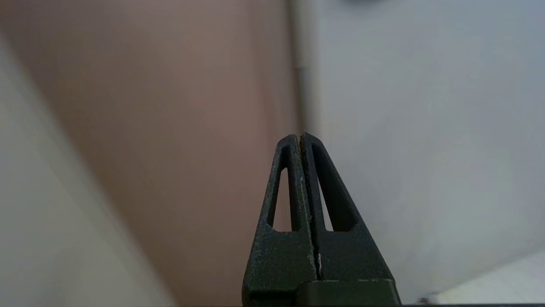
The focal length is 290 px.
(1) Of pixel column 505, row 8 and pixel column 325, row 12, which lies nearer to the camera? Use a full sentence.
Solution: Of the two, pixel column 505, row 8 and pixel column 325, row 12, the one nearest the camera is pixel column 325, row 12.
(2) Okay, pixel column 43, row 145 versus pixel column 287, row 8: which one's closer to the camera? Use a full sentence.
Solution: In the depth comparison of pixel column 43, row 145 and pixel column 287, row 8, the closer one is pixel column 43, row 145.
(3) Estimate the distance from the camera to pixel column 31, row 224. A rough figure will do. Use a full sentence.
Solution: Pixel column 31, row 224 has a depth from the camera of 22 centimetres.
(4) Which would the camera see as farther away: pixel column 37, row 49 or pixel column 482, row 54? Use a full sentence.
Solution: From the camera's viewpoint, the farther of pixel column 37, row 49 and pixel column 482, row 54 is pixel column 482, row 54.
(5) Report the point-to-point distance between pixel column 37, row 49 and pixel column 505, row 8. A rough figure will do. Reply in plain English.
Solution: Straight-line distance, pixel column 37, row 49 to pixel column 505, row 8: 59 centimetres.
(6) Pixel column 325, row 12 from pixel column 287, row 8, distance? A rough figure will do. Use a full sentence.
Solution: Between pixel column 325, row 12 and pixel column 287, row 8, the distance is 4 centimetres.
